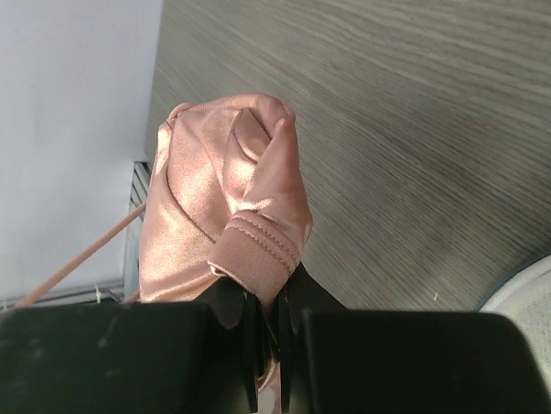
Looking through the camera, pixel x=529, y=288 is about 5 in away.
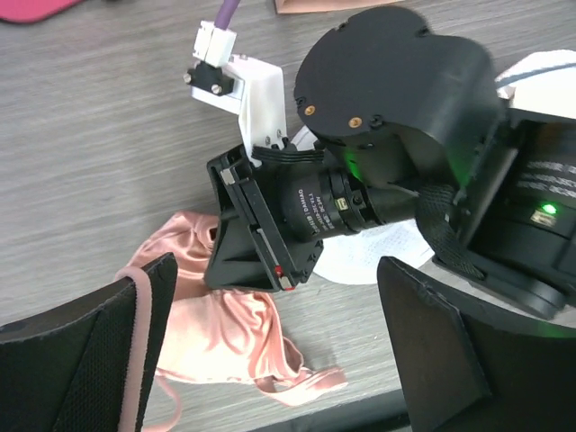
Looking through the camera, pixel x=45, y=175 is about 12 in away.
